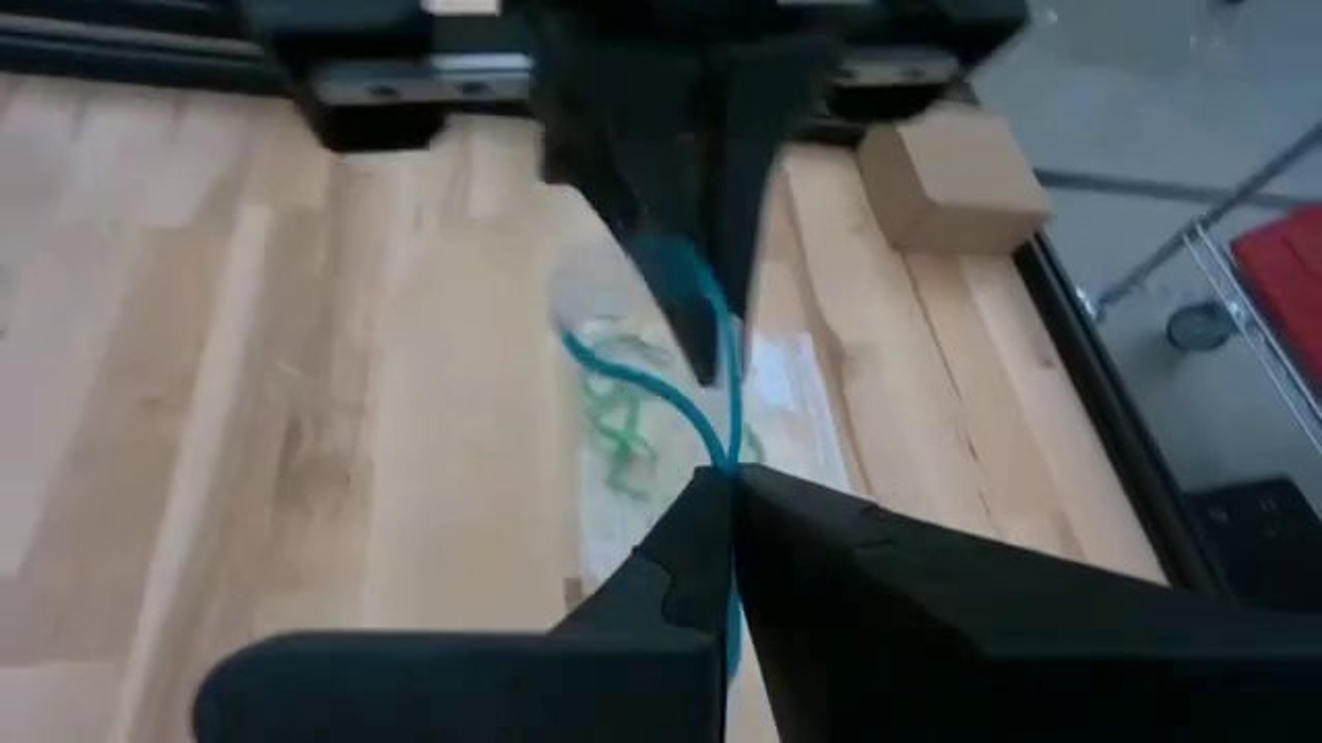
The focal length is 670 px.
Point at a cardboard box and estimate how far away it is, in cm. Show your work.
Position in the image: (957, 197)
Opposite edges: (873, 213), (1024, 162)
Span in pixels = sqrt((1024 - 873)^2 + (213 - 162)^2) = 159 px
True span: about 11.8 cm
Depth = focal length * true span / span in pixels = 670 * 11.8 / 159 = 49.7 cm
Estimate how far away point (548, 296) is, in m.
0.41
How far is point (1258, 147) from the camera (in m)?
2.25
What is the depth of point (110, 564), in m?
0.28
